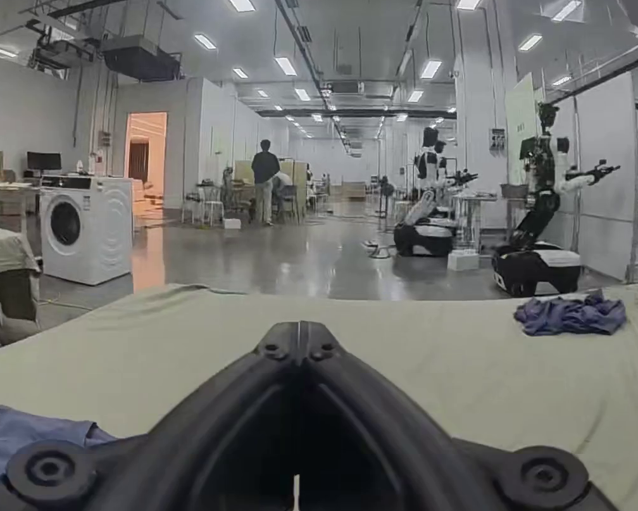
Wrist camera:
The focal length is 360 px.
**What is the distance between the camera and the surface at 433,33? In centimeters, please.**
626.7

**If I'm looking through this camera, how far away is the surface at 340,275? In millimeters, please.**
3469

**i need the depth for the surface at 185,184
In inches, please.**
275.7

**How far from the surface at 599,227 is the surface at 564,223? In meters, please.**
0.684

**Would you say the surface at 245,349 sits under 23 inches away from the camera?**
Nope

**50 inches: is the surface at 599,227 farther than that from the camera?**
Yep

